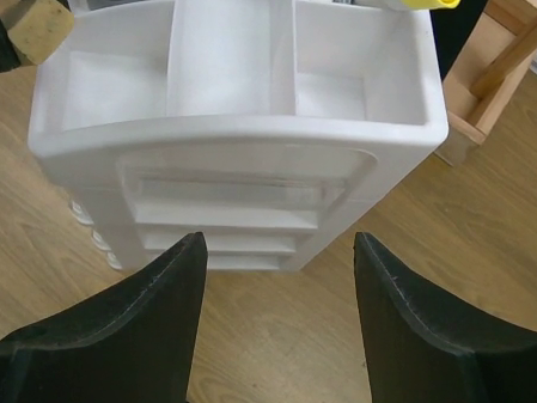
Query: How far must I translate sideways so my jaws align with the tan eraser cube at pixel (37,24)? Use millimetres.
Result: 75 mm to the left.
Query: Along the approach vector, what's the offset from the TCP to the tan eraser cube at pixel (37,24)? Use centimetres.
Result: 5.2 cm.
